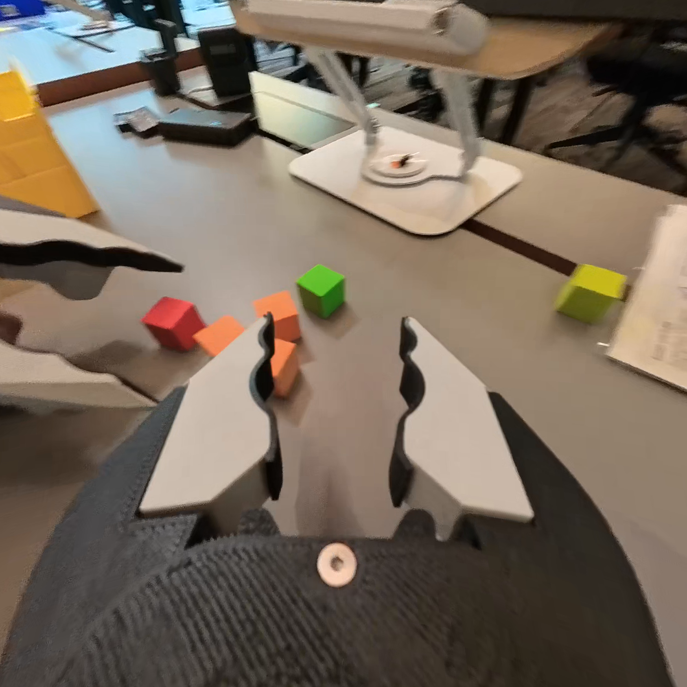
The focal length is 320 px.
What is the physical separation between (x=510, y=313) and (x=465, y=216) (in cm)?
11.9

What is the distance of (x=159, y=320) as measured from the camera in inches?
8.23

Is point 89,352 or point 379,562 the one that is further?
point 89,352

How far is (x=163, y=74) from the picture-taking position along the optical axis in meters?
0.569

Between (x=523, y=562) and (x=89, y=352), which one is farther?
(x=89, y=352)

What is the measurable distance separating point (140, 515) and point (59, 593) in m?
0.014

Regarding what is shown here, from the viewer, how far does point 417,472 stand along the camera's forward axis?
69mm

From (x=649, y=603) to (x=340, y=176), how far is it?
397 millimetres

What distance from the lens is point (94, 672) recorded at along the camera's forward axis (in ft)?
0.128

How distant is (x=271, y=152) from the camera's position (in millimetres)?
421

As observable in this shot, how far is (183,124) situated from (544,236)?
0.476m

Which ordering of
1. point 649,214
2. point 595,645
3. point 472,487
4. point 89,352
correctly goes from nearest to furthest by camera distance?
1. point 595,645
2. point 472,487
3. point 89,352
4. point 649,214

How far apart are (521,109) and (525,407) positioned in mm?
1952

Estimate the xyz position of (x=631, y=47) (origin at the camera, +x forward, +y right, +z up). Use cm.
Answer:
(136.6, 121.5, 124.8)

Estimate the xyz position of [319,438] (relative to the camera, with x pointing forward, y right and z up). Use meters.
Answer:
(0.182, -0.014, -0.055)

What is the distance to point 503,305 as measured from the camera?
236 millimetres

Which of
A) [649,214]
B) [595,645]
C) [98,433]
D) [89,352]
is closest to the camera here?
[595,645]

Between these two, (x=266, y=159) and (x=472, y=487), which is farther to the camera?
(x=266, y=159)

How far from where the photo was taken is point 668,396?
0.186 m

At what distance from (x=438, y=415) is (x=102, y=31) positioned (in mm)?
1432

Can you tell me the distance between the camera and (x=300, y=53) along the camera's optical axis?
2414 millimetres

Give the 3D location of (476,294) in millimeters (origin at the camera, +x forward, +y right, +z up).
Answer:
(245, 102, 38)

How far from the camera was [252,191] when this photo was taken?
36.0cm
